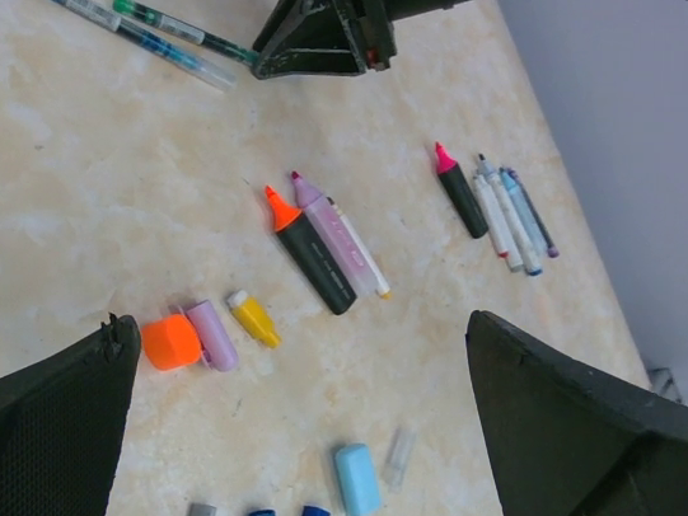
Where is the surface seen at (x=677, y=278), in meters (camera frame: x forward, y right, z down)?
(0.750, 0.437, 0.027)

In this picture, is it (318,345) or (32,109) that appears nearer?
(32,109)

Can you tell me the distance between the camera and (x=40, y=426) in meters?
0.09

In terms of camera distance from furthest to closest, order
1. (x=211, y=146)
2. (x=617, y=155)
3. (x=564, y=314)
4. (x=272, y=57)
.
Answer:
(x=617, y=155) > (x=564, y=314) > (x=272, y=57) > (x=211, y=146)

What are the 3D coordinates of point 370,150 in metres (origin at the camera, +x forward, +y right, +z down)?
(0.467, 0.021, -0.091)

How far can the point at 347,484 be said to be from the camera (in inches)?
13.36

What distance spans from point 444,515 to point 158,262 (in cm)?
27.9

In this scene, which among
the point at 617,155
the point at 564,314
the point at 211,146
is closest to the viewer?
the point at 211,146

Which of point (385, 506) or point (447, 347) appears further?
point (447, 347)

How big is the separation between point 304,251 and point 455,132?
280 mm

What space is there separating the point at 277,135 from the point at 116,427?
0.30 meters

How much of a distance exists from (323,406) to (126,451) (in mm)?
133

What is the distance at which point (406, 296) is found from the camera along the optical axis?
447 mm

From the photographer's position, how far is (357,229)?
1.403 ft

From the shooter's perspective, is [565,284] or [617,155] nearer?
[565,284]

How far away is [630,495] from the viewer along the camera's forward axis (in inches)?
3.02

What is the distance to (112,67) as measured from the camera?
1.038ft

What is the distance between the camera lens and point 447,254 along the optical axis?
50.1 cm

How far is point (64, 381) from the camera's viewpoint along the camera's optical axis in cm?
9.7

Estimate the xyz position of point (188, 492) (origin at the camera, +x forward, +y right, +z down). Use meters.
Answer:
(0.281, -0.081, 0.122)

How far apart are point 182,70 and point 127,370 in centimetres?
27.0

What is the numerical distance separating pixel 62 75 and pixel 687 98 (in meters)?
0.71

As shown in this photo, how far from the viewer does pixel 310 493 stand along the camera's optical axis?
1.095 ft
